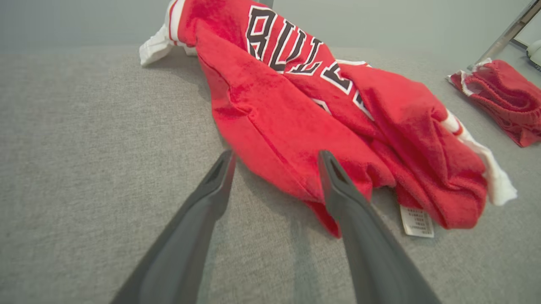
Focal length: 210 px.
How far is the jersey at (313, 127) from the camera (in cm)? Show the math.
Physical size ≈ 20.3 cm
Opposite edges: (204, 73), (481, 211)
Size in pixels = √((481 − 204)² + (211 − 73)²) = 309 px
Distance = focal length × physical size / size in pixels = 210 × 20.3 / 309 = 13.8 cm
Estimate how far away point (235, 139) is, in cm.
14.8
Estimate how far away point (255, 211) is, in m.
0.129
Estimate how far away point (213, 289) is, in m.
0.100
